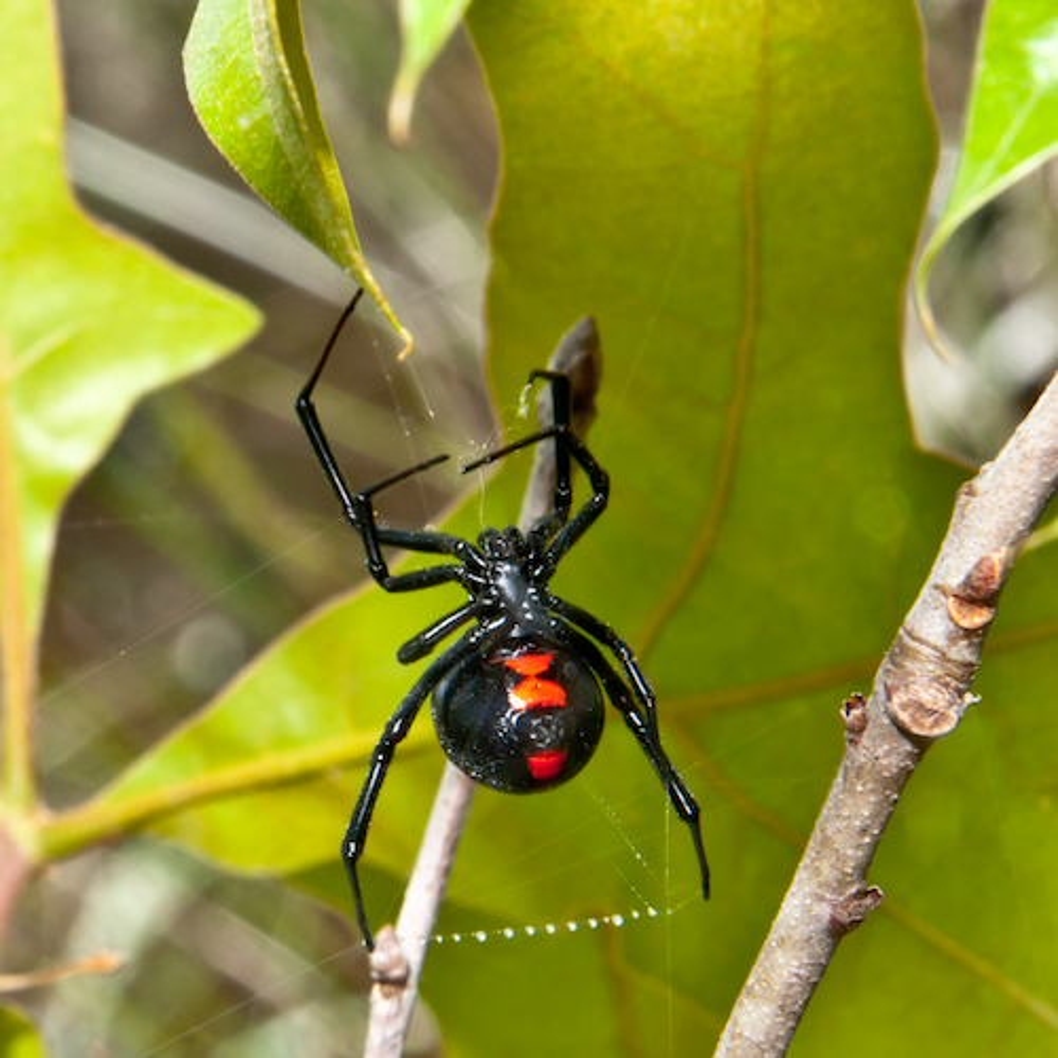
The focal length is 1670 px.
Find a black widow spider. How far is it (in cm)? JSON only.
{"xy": [513, 640], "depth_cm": 6.9}
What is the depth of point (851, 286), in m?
0.062
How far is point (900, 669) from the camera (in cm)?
4.9
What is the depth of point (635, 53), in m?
0.057
